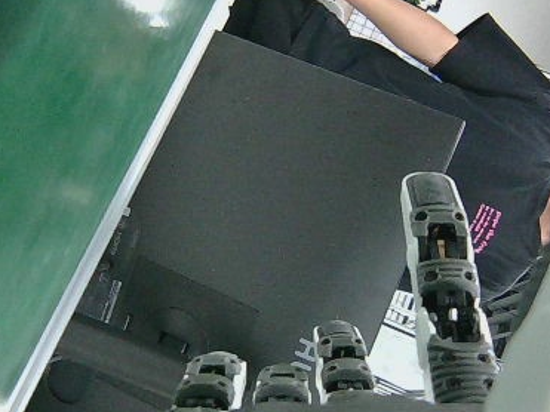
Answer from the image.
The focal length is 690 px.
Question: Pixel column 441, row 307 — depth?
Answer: The depth of pixel column 441, row 307 is 185 millimetres.

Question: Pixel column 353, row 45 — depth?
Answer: The depth of pixel column 353, row 45 is 1414 millimetres.

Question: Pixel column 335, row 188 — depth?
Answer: The depth of pixel column 335, row 188 is 573 millimetres.

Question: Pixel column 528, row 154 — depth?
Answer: The depth of pixel column 528, row 154 is 1422 millimetres.

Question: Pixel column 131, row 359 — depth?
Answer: The depth of pixel column 131, row 359 is 532 millimetres.

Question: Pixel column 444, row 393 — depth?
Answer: The depth of pixel column 444, row 393 is 166 millimetres.

